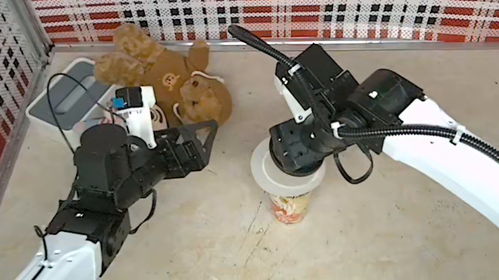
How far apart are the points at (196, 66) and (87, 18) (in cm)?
34.3
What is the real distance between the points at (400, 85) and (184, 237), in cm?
54.6
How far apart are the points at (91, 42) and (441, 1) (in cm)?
85.1
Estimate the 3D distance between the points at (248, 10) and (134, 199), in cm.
66.1
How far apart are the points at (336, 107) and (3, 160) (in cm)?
82.3
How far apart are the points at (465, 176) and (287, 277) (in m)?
0.48
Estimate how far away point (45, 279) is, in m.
0.52
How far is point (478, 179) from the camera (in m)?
0.50
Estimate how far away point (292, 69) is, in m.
0.60
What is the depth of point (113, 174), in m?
0.65
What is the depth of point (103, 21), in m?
1.24
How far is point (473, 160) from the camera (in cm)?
50.4
